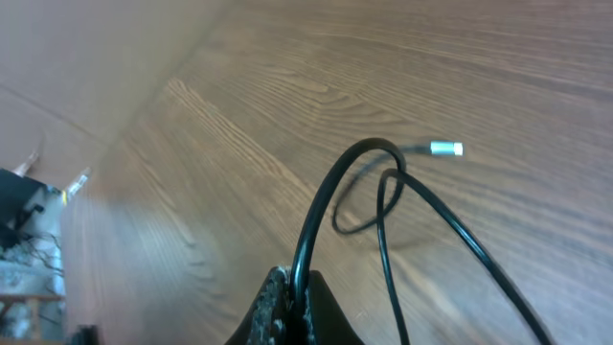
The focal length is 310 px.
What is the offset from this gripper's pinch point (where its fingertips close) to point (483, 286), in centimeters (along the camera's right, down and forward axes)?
(13.8, 5.4, 14.2)

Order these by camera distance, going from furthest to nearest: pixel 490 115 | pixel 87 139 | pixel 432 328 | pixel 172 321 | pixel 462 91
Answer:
pixel 87 139 > pixel 172 321 > pixel 462 91 > pixel 490 115 > pixel 432 328

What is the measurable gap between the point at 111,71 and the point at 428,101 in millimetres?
677

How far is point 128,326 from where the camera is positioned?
1.385 ft

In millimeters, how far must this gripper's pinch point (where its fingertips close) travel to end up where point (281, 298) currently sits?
23

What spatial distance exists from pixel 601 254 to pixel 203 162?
47.9cm

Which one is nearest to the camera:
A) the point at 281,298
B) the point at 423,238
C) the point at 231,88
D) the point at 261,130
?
the point at 281,298

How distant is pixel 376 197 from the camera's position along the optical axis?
1.042 ft

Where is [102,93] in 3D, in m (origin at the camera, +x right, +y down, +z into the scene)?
(-0.453, -0.173, 0.691)

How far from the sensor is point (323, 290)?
7.7 cm

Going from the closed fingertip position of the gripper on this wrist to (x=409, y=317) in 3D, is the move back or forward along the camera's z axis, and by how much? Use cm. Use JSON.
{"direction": "forward", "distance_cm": 15.8}

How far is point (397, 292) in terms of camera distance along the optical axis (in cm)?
26.6

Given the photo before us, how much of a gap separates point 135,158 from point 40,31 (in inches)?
11.54

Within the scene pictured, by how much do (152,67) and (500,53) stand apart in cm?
70.5

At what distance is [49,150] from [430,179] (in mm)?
784

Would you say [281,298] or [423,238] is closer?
[281,298]

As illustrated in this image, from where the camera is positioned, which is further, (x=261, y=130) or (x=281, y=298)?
(x=261, y=130)

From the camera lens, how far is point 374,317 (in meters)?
0.267

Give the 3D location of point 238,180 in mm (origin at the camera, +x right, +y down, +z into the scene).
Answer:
(-94, 14, 443)

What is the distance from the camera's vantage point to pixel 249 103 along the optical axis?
1.700 feet

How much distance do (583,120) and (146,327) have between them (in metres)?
0.525

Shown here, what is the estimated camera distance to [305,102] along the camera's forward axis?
445 mm

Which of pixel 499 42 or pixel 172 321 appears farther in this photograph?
pixel 172 321

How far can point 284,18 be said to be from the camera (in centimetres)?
59.4

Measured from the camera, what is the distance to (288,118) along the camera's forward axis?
1.471 feet

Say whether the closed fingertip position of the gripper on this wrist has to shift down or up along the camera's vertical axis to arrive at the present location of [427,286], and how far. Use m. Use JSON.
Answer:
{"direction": "down", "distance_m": 0.061}

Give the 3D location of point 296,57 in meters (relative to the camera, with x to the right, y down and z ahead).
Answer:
(-0.012, -0.185, 0.509)
